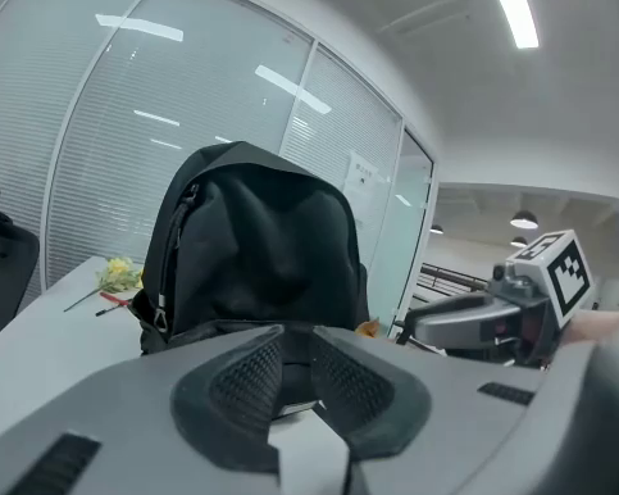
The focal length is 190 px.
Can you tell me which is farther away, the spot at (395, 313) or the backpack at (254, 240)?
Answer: The spot at (395, 313), I'd say.
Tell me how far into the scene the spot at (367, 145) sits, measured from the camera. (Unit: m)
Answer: About 1.38 metres.
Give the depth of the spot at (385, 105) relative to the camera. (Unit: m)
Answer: It's 1.41 metres away.
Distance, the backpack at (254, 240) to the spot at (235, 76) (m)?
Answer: I get 1.06 metres.
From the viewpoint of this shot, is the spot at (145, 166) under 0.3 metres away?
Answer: no
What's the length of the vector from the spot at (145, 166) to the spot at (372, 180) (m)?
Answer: They're about 1.51 metres apart.
